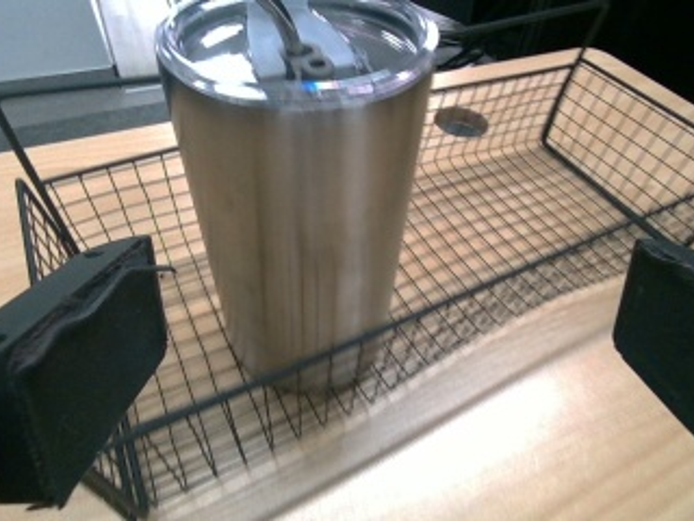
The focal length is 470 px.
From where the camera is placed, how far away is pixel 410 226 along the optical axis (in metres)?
0.32

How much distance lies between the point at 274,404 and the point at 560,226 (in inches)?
9.03

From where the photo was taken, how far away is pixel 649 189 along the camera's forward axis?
35.9 cm

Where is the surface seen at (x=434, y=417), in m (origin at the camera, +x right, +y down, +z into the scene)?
(0.044, 0.079, 0.234)

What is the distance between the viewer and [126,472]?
19.6cm

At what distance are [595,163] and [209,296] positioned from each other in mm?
318

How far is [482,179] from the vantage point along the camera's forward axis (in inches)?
14.14

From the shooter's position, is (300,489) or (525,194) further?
(525,194)

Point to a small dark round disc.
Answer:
(460,122)

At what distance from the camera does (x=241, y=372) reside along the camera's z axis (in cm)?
24.5

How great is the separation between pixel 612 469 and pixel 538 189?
0.20 meters

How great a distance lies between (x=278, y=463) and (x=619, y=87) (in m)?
0.47

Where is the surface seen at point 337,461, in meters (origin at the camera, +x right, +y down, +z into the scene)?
(-0.004, 0.094, 0.220)

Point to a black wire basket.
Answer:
(595, 163)

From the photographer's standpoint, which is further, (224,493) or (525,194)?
(525,194)

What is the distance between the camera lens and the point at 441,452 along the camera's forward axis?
0.22 meters

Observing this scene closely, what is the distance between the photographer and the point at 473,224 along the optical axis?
32.5 cm

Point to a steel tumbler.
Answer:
(302, 185)

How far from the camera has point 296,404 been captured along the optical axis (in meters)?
0.24
